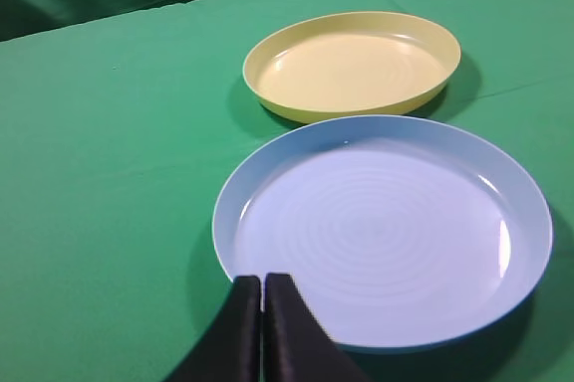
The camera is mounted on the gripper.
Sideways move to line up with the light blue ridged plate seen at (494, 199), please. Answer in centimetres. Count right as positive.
14.8
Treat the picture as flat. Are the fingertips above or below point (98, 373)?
above
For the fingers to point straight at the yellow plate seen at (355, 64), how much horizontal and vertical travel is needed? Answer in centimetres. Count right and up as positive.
9.5, 0.7
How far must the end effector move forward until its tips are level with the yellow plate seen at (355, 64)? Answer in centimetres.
39.8
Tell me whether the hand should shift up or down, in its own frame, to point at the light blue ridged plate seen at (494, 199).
down
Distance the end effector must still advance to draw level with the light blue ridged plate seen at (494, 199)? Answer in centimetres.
18.8
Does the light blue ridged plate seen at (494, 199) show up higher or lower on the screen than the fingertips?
higher
